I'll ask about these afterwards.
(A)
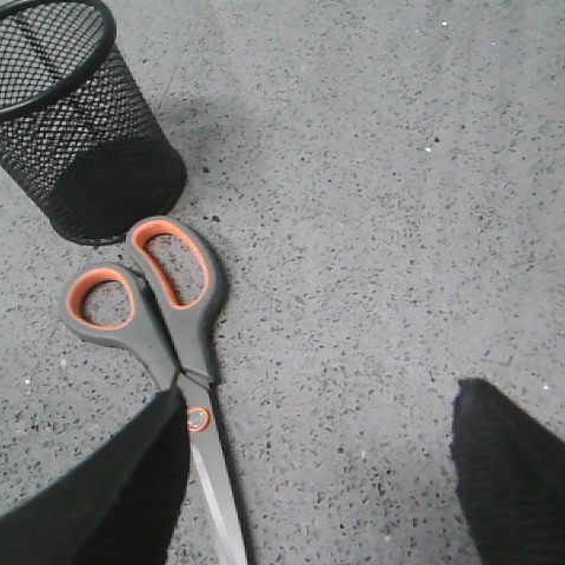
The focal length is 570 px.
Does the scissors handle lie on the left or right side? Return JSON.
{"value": "left"}
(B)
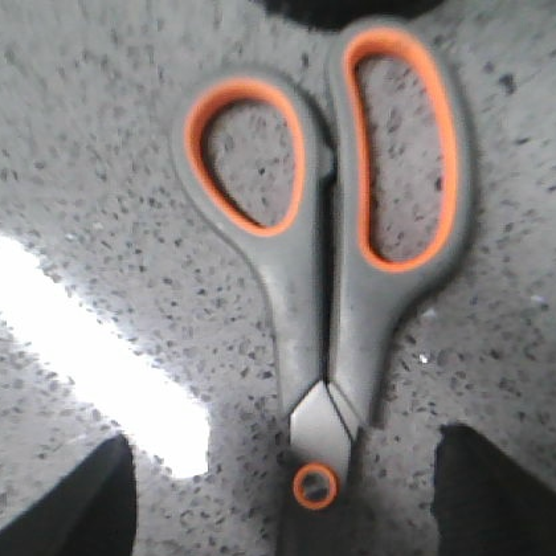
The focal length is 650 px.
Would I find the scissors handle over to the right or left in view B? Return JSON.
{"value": "right"}
